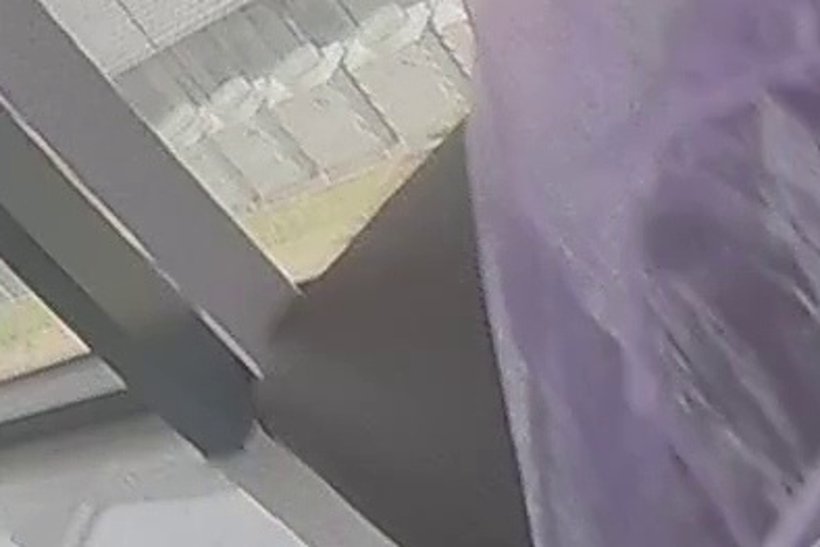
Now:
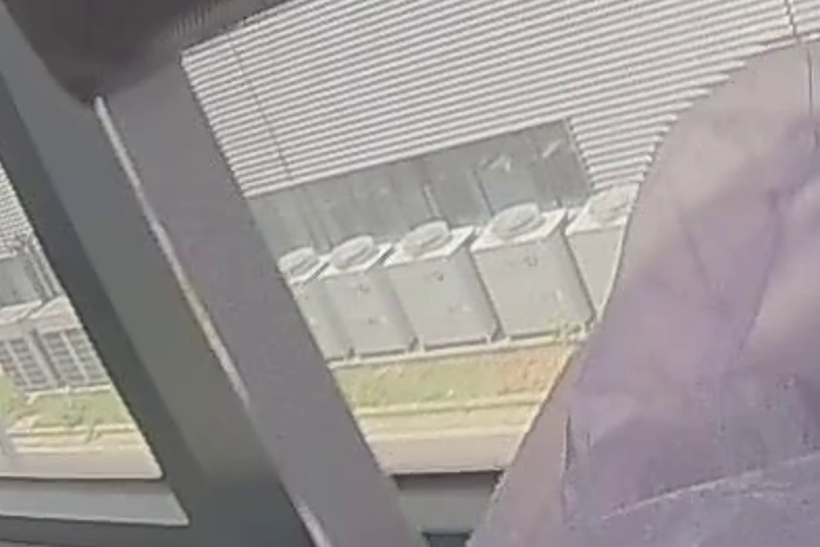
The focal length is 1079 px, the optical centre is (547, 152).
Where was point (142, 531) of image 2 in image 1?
[81, 406]
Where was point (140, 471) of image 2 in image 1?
[69, 354]
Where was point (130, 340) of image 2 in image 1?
[19, 229]
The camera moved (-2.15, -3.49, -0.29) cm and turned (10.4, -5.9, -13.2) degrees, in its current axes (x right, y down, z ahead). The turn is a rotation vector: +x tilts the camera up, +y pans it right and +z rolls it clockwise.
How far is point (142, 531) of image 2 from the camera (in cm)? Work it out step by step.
In image 1: (81, 406)
Lens distortion: too large to triangulate
Depth ≈ 119.9 cm
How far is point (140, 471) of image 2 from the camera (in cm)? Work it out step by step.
In image 1: (69, 354)
Lens distortion: too large to triangulate
Depth ≈ 130.9 cm
